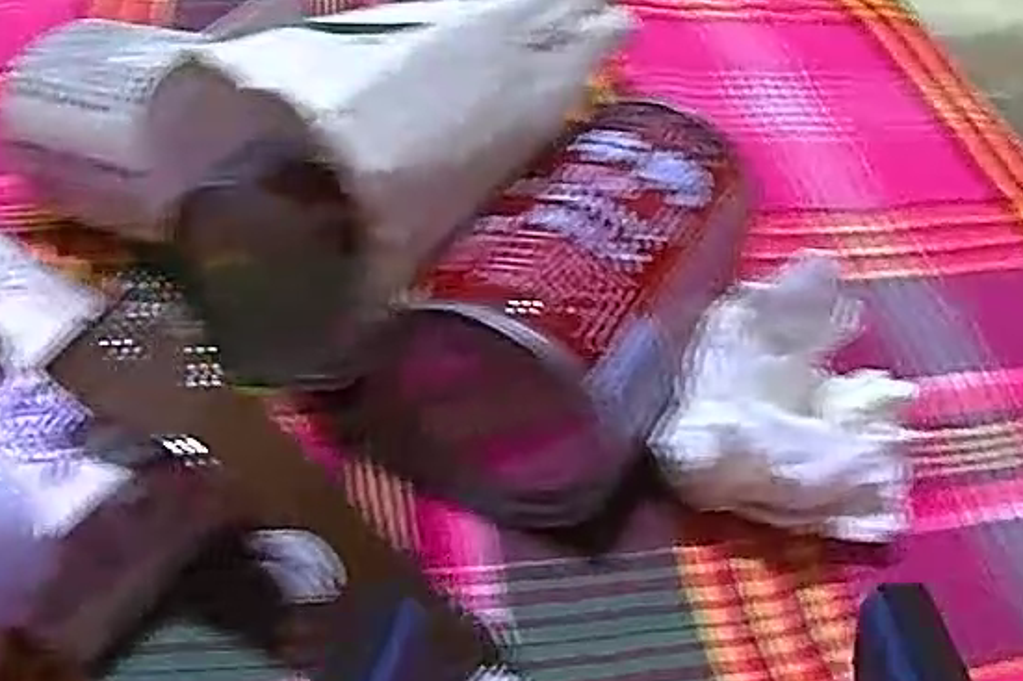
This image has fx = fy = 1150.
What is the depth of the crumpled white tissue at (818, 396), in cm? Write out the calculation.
Physical size ~ 4.1 cm
Endpoints: (686, 375), (905, 410)
Size in the image = sqrt((905 - 686)**2 + (410 - 375)**2) = 222 px
Depth = focal length * physical size / size in the image = 1150 * 4.1 / 222 = 21.2 cm
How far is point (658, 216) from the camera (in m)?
0.214
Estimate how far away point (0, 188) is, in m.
0.266
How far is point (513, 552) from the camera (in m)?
0.208
